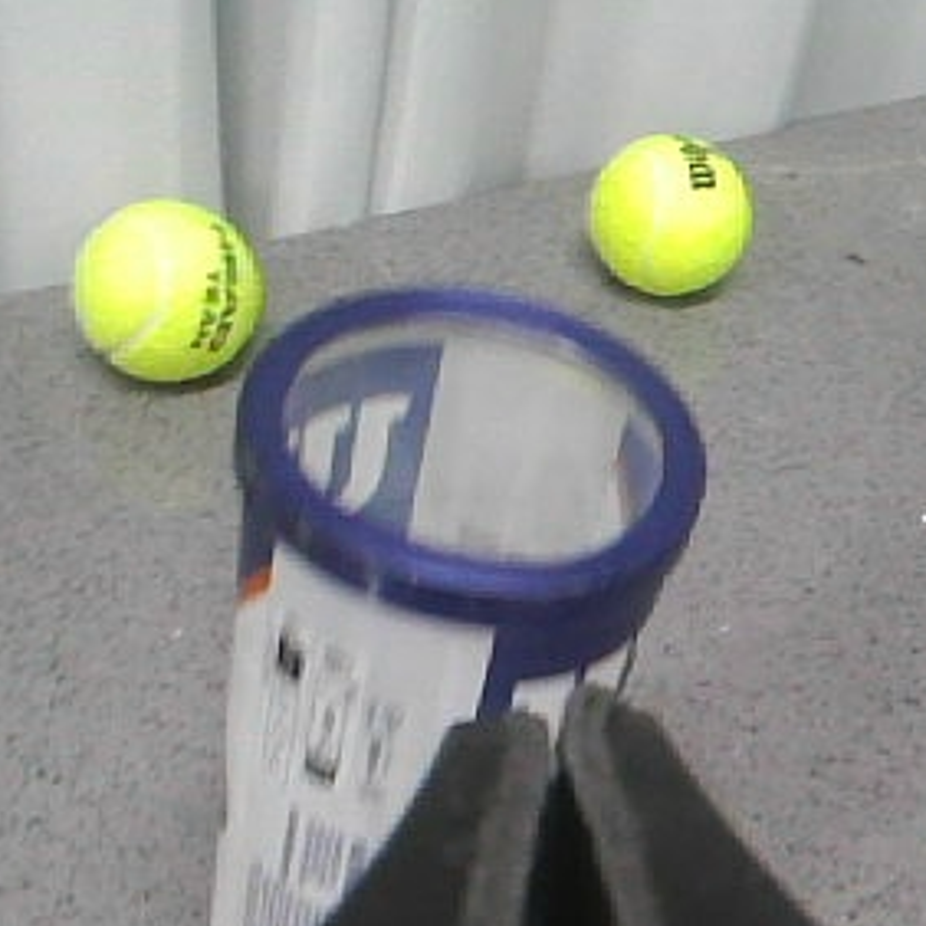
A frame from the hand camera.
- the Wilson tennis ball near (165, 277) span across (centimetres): 7
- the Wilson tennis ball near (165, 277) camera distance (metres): 0.56
